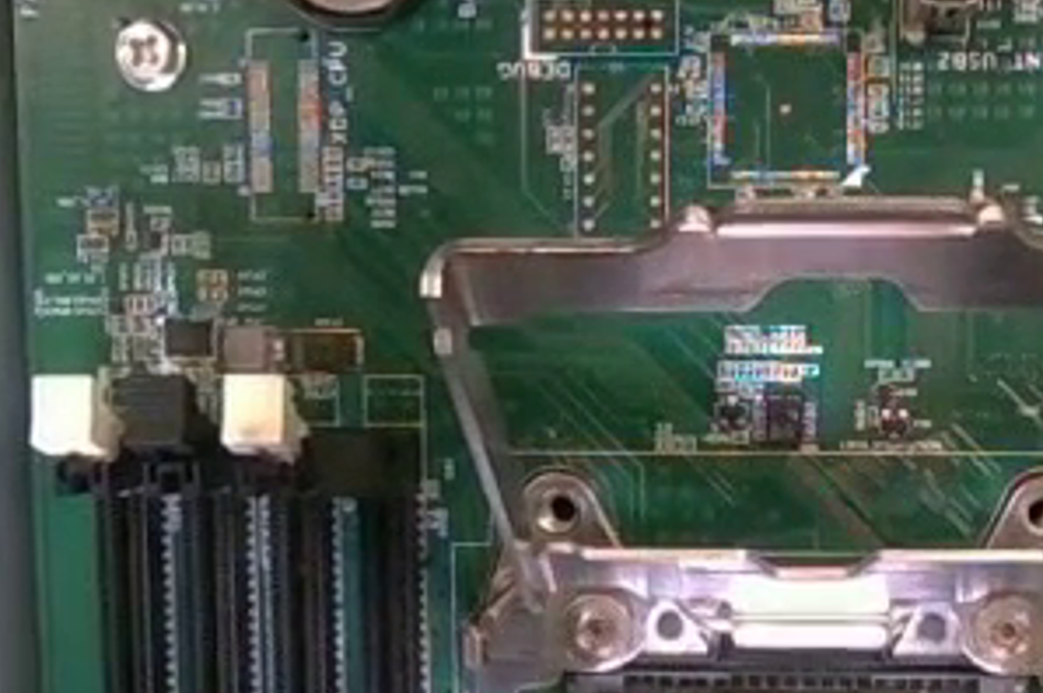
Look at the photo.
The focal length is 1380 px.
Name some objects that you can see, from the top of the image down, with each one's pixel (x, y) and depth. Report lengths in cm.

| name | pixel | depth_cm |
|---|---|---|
| silver screw | [152, 57] | 15.5 |
| silver screw | [600, 624] | 15.4 |
| silver screw | [1002, 631] | 15.2 |

